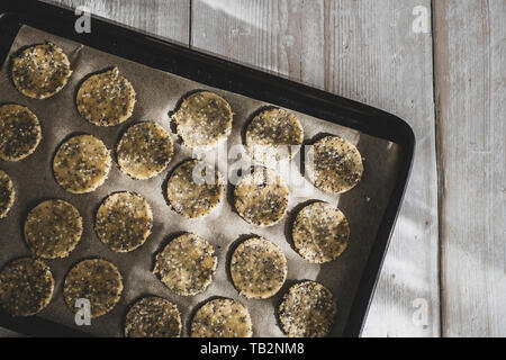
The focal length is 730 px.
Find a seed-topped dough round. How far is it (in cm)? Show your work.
Position in the image: (187, 264)
Edge pixels: (164, 284), (210, 245)
Apparent size = sqrt((210 - 164)^2 + (284 - 245)^2) = 60 px
Physical size: about 5.0 cm
Depth = focal length * physical size / apparent size = 730 * 5.0 / 60 = 60.8 cm
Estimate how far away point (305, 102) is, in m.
0.621
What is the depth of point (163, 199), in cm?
61.5
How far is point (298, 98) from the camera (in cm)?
62.1
